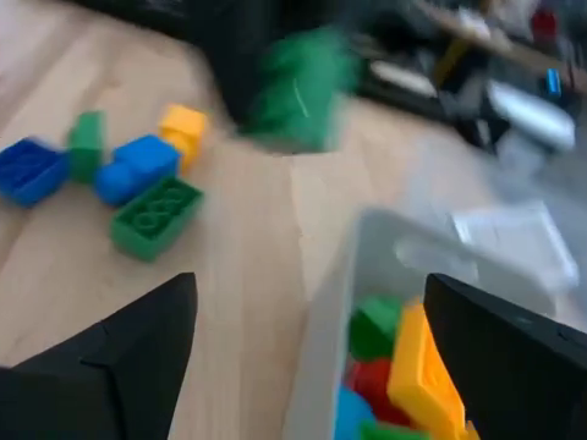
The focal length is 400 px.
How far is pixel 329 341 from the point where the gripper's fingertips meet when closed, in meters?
0.080

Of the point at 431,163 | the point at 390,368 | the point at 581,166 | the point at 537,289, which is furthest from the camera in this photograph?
the point at 581,166

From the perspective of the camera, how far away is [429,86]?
2.265ft

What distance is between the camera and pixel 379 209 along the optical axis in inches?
9.54

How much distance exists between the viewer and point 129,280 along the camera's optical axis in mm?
236

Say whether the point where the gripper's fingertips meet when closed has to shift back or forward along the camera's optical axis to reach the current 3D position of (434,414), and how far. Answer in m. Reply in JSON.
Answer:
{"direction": "forward", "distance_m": 0.069}

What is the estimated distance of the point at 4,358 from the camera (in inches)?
7.15

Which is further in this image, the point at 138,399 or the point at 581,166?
the point at 581,166

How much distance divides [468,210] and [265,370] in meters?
0.263

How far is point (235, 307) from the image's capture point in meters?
0.251

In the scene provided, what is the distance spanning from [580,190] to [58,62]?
147.88 inches

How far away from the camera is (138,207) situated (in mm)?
252

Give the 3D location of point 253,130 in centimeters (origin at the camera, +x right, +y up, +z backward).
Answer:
(-1.3, 2.9, -12.7)

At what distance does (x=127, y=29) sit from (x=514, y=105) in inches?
73.04

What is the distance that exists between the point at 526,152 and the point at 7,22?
6.736 feet

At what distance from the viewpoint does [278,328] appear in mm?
252

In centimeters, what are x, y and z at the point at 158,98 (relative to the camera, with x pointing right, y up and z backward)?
(-13.4, 12.0, -38.5)

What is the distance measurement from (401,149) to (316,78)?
403 millimetres

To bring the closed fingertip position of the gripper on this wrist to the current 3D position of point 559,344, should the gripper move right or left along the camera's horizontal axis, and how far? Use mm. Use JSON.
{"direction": "right", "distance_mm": 39}

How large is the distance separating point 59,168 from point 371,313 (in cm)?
22.0

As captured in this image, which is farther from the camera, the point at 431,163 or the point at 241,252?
the point at 431,163

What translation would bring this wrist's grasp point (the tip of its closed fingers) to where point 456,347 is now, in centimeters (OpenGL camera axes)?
(3.2, -1.0, 1.7)

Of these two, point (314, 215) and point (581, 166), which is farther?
point (581, 166)

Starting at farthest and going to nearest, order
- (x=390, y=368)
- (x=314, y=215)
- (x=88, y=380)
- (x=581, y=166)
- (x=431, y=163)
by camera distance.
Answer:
(x=581, y=166)
(x=431, y=163)
(x=314, y=215)
(x=390, y=368)
(x=88, y=380)

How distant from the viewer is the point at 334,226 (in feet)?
1.135

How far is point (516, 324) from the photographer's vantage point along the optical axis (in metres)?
0.075

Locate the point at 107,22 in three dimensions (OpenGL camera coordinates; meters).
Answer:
(-0.220, 0.232, -0.454)
